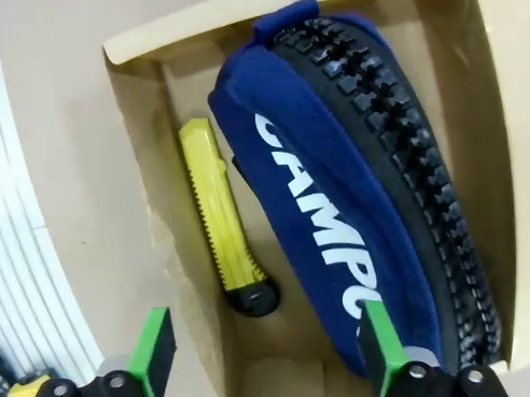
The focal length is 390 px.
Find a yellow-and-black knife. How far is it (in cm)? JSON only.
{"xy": [222, 223], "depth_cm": 26.8}
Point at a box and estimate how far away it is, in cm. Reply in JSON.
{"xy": [154, 123], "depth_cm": 21.8}
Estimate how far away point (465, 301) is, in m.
0.142
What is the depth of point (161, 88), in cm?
24.3
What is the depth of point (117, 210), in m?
0.282
